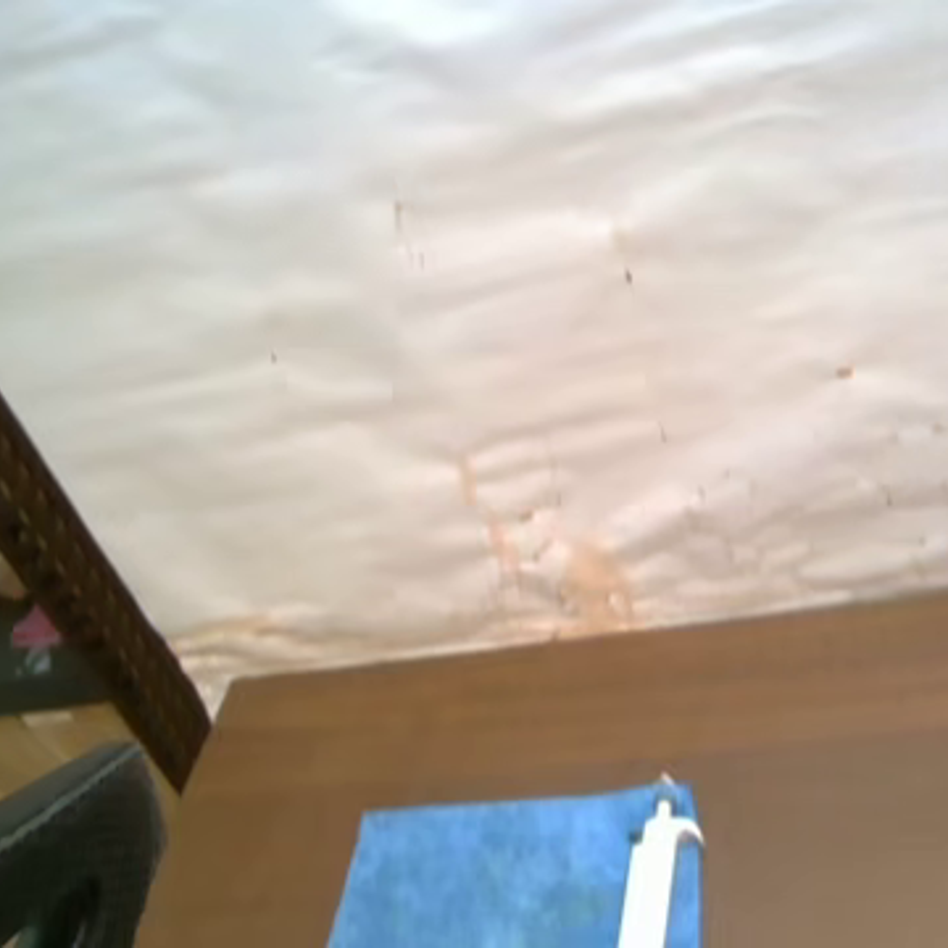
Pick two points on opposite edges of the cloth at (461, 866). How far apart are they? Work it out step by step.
Actual span ~ 23.5 cm
Endpoints: (351, 866), (628, 866)
Span in the image = 628 - 351 = 277 px
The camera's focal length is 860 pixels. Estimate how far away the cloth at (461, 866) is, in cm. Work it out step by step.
Distance = focal length * actual span / span in the image = 860 * 23.5 / 277 = 73.0 cm
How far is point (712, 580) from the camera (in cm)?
83.1
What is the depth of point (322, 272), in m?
0.686
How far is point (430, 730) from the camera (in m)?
0.826
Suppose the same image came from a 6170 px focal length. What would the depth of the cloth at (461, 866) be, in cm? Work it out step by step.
Distance = focal length * actual span / span in the image = 6170 * 23.5 / 277 = 523.4 cm
